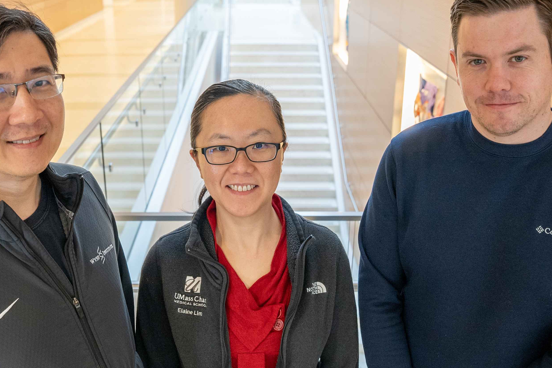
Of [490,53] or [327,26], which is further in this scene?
[327,26]

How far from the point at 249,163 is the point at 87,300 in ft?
1.70

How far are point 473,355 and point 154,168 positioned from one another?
6.27 metres

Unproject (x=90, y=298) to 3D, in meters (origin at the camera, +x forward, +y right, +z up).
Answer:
(1.35, -0.45, -0.27)

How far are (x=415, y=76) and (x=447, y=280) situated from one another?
5.17 meters

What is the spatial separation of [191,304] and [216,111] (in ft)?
1.63

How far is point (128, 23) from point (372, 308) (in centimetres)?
1742

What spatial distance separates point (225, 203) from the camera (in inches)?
57.2

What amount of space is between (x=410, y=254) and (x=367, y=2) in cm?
806

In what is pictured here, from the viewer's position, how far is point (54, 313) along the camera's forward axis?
1271mm

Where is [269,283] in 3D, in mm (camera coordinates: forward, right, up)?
(1512, -19, -264)

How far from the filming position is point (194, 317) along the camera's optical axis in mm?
1459

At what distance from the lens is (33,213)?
4.48ft

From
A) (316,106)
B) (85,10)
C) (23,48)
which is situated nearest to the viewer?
(23,48)

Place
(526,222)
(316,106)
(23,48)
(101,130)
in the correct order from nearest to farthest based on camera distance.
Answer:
(23,48) → (526,222) → (101,130) → (316,106)

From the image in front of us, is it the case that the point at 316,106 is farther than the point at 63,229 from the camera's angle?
Yes

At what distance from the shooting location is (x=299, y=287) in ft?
4.80

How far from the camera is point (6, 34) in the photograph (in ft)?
4.07

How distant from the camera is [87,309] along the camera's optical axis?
133 cm

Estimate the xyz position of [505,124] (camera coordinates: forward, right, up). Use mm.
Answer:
(1460, 553, 142)

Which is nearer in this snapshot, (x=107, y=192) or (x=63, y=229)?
(x=63, y=229)

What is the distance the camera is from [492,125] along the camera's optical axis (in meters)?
1.47

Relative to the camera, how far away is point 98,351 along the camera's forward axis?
1336 mm
